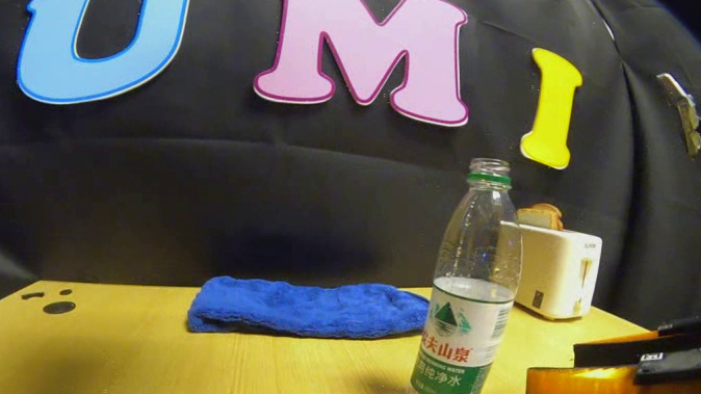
Pixel [156, 320] from pixel [197, 98], distance? In inches, please. Format: JSON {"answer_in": 14}
If I'm looking through this camera, how far away is pixel [156, 320]? In inches, please. Format: JSON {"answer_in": 14}
how far away is pixel [128, 286] from the camera in this shot
In inches, please. Format: JSON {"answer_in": 18}
Can you tell if pixel [164, 66] is closer to the camera than pixel [238, 253]? Format: JSON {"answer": true}
Estimate how far from the lens pixel [44, 217] is. In inches, please. Format: JSON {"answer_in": 14}
I need to know which of pixel [457, 218] and pixel [197, 98] is farther from the camera. Format: JSON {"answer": "pixel [197, 98]"}
how far apart pixel [44, 217] and pixel [164, 66]
In inches, please. Format: JSON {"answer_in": 13}
